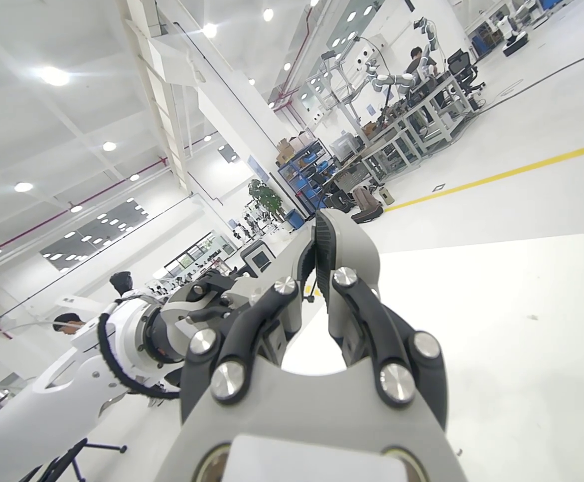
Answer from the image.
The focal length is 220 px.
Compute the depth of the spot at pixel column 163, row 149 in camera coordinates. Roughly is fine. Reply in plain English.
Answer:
In camera coordinates, the spot at pixel column 163, row 149 has a depth of 688 centimetres.
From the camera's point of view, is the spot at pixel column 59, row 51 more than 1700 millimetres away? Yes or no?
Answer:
yes
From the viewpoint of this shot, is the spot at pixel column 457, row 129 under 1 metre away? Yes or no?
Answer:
no
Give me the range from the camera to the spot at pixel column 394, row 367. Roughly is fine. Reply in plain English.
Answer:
The spot at pixel column 394, row 367 has a depth from the camera of 7 centimetres.
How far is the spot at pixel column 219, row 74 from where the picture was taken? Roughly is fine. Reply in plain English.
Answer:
The camera is separated from the spot at pixel column 219, row 74 by 419 centimetres.
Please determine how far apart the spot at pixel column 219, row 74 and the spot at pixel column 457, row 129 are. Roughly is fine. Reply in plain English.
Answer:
From the spot at pixel column 219, row 74 to the spot at pixel column 457, row 129 it is 444 centimetres.
